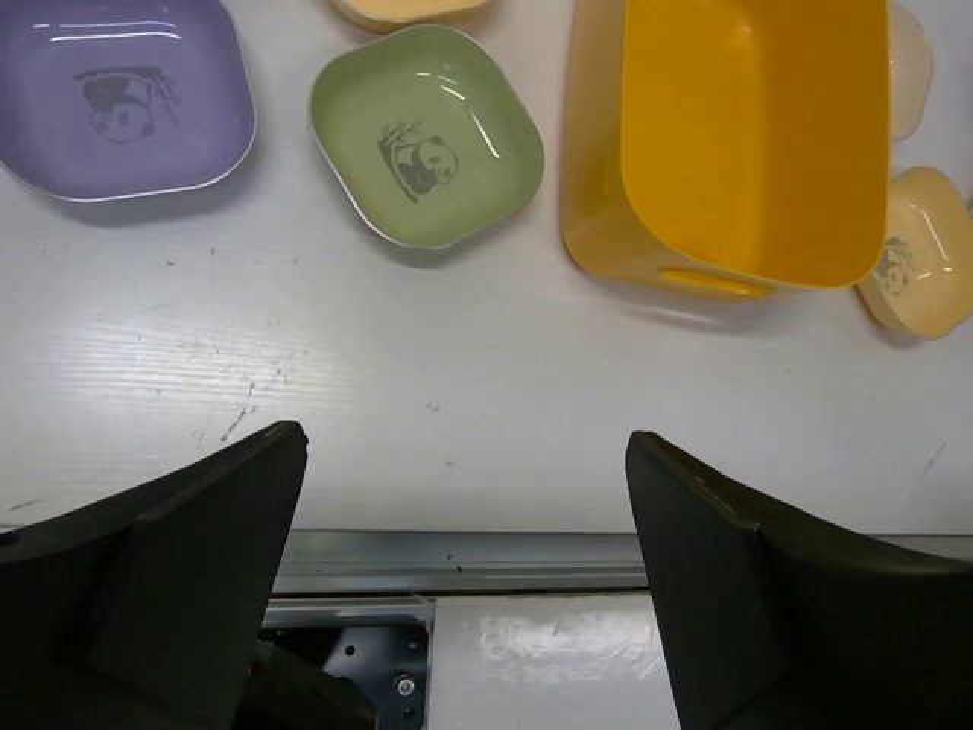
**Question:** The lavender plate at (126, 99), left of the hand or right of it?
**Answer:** left

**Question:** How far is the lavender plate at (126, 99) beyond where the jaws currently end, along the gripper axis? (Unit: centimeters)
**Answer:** about 28.2 centimeters

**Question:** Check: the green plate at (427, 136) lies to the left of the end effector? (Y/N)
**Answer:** Y

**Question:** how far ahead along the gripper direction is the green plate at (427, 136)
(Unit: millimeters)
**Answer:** about 320 millimeters

